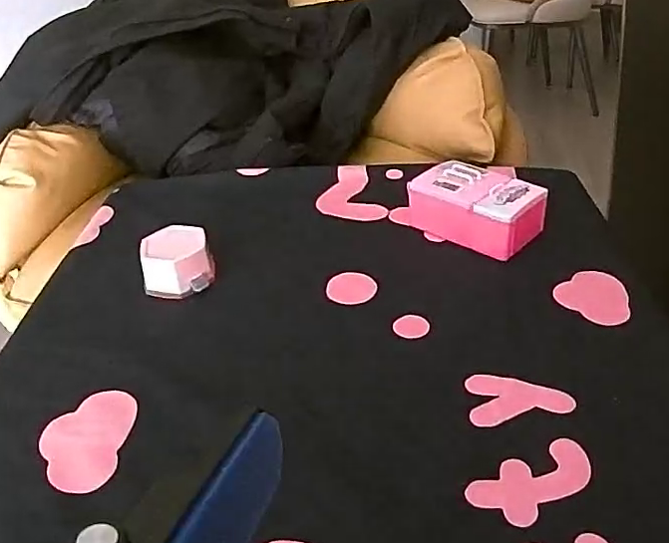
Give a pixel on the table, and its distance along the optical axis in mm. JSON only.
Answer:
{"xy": [347, 396], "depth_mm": 395}

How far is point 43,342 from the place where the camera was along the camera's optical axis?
46.2cm

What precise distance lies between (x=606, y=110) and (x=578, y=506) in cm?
241.9

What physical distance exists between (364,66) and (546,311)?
0.422 m

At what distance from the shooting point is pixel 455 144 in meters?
0.702

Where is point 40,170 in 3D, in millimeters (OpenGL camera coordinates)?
(-384, 120, -713)

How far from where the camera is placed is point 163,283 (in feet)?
1.642

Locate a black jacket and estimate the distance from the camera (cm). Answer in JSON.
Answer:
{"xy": [227, 77], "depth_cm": 77.7}

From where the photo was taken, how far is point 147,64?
0.726 m

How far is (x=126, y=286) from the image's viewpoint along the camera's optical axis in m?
0.521

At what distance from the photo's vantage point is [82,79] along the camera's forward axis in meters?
0.729

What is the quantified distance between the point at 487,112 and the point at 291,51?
1.085 ft

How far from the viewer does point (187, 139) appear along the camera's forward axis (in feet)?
2.477

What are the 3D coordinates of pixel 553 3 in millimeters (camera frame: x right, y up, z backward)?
(754, 984, -1970)

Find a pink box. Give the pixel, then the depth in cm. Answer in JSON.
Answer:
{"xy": [477, 206], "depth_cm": 50.4}

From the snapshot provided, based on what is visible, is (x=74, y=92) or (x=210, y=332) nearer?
(x=210, y=332)

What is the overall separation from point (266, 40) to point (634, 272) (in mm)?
598

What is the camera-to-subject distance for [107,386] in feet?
1.368

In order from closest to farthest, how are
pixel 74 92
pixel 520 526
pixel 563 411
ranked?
pixel 520 526 → pixel 563 411 → pixel 74 92

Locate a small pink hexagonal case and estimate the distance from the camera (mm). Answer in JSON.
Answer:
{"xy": [177, 263], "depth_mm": 490}

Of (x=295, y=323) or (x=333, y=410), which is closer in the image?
(x=333, y=410)
